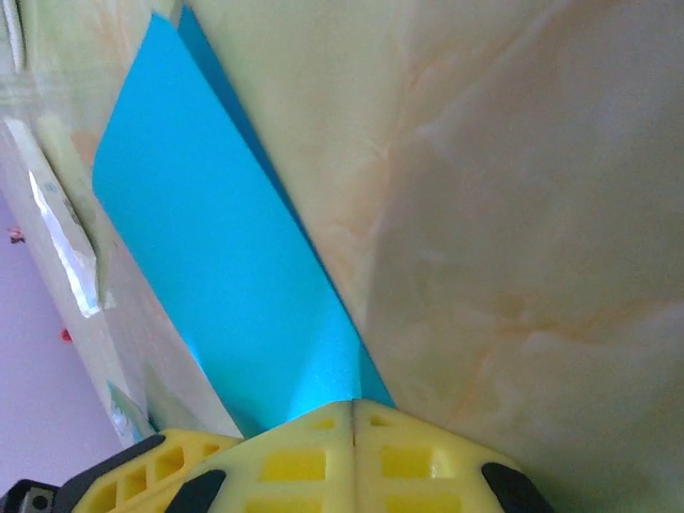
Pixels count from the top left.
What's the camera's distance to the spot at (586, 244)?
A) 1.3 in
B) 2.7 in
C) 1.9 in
C)
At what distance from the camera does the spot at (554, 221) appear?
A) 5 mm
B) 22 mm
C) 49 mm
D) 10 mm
C)
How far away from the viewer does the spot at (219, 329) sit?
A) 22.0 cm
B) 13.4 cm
B)
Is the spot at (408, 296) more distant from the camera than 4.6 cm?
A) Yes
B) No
A)
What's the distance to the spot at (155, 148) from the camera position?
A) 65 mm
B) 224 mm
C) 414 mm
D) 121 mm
D)
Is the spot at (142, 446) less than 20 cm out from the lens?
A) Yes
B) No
A)
